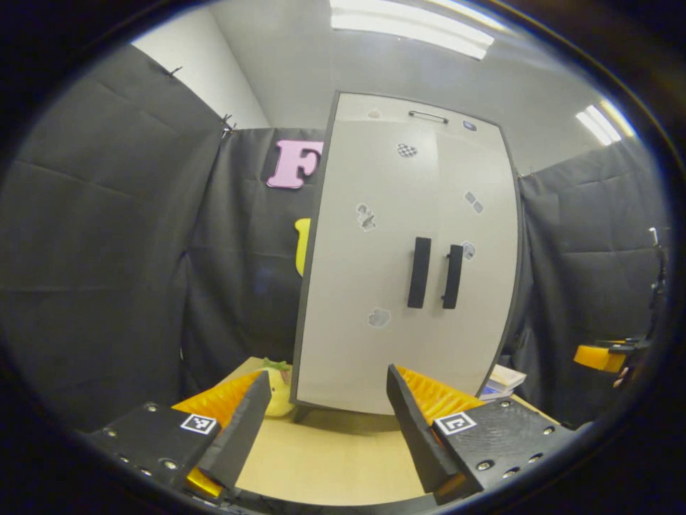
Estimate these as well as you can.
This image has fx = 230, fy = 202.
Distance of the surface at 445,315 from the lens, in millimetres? Around 449 millimetres
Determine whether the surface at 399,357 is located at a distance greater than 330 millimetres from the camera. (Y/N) Y
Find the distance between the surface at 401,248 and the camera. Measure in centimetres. Around 47.0 centimetres
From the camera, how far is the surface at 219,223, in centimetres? Around 97.6 centimetres
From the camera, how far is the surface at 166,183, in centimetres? Around 72.3 centimetres
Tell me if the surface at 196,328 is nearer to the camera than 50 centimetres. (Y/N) N
